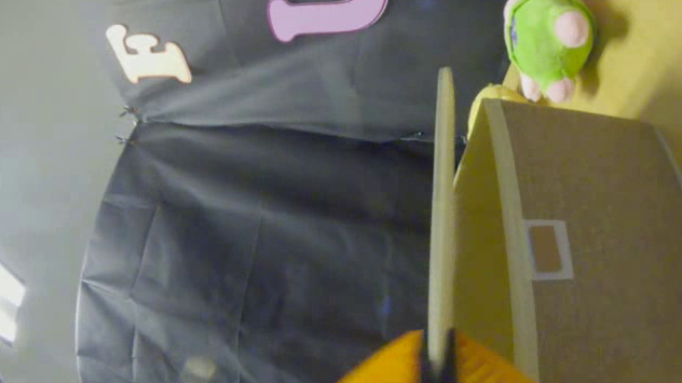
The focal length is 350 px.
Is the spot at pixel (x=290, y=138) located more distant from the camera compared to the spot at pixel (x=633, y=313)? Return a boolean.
True
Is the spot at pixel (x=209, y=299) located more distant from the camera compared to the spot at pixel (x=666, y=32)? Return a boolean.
True
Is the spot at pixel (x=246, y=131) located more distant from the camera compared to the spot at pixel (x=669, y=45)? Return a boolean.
True
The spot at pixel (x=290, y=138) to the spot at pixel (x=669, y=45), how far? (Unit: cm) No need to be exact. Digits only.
104
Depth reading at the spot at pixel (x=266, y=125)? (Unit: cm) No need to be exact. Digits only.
118
